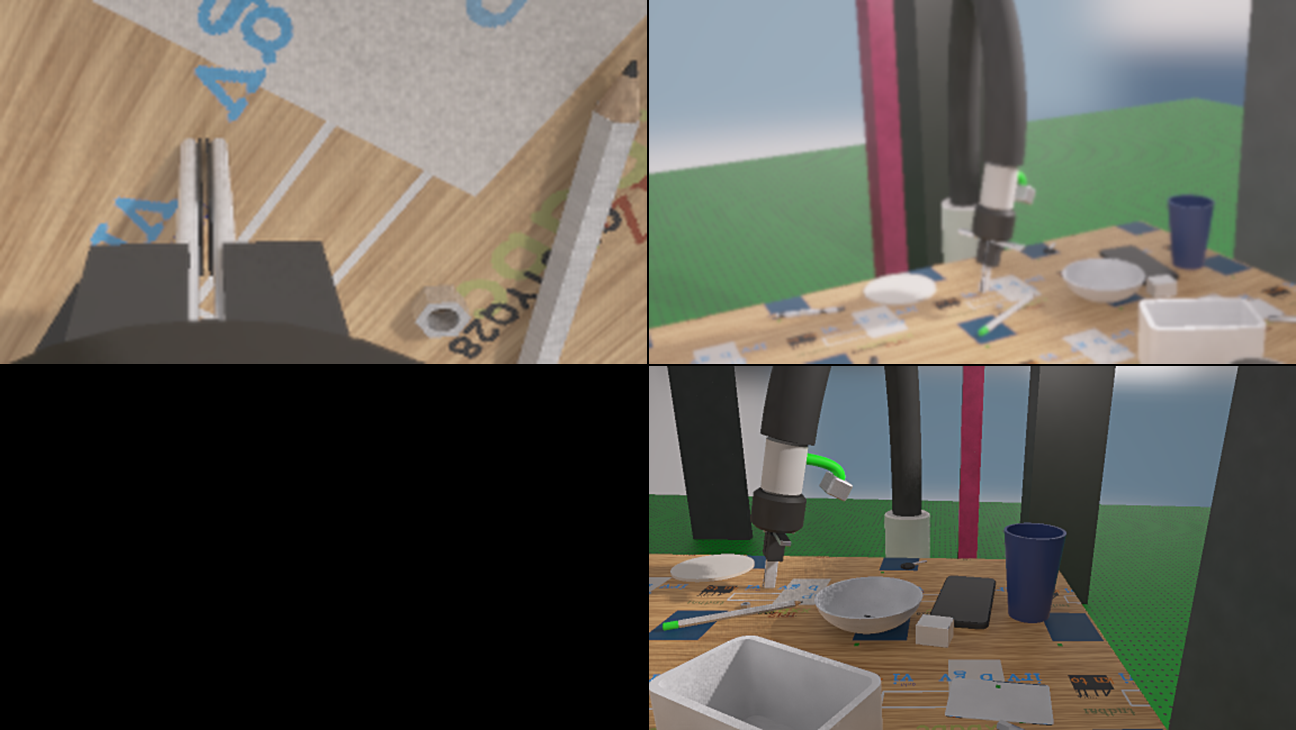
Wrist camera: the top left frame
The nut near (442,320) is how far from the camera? From where the picture was taken, the nut near (442,320) is about 16.6 centimetres away.
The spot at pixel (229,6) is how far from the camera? From where the picture was taken, the spot at pixel (229,6) is about 12.2 centimetres away.
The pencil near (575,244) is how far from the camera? From where the picture was taken, the pencil near (575,244) is about 14.8 centimetres away.
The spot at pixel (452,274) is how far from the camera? From where the picture was taken, the spot at pixel (452,274) is about 16.2 centimetres away.
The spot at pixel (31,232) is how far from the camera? From where the picture was taken, the spot at pixel (31,232) is about 14.9 centimetres away.
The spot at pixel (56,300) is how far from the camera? From where the picture was taken, the spot at pixel (56,300) is about 16.1 centimetres away.
